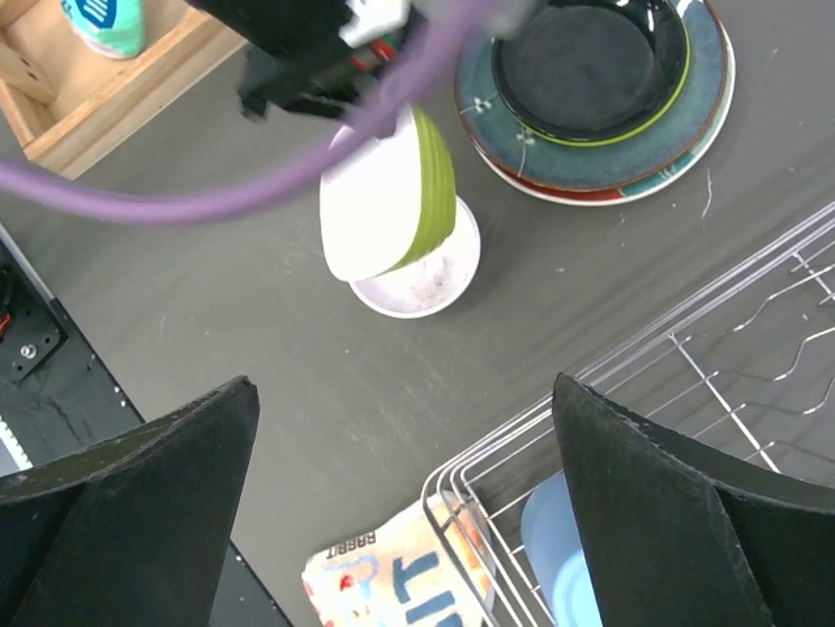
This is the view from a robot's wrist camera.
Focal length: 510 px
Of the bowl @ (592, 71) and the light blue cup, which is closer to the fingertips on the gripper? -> The light blue cup.
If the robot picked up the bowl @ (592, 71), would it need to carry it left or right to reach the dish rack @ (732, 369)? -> Right.
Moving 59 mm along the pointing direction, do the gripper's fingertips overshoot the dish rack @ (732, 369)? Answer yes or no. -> No.
